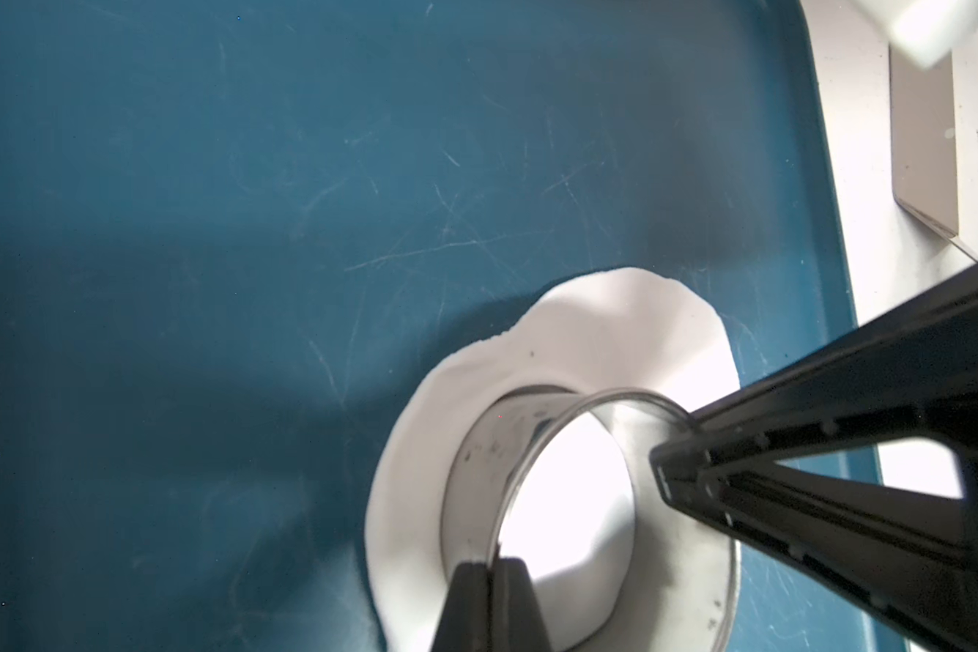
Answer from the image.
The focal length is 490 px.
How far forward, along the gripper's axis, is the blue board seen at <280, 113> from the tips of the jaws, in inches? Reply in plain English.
The axial distance from the jaws to the blue board seen at <280, 113> is 2 in.
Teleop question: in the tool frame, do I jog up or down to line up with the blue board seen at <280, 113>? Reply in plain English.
In the tool frame, pointing straight at the blue board seen at <280, 113> requires the gripper to move up.
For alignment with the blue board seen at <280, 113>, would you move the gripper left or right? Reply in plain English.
Aligning the TCP with the blue board seen at <280, 113> requires a shift to the left.
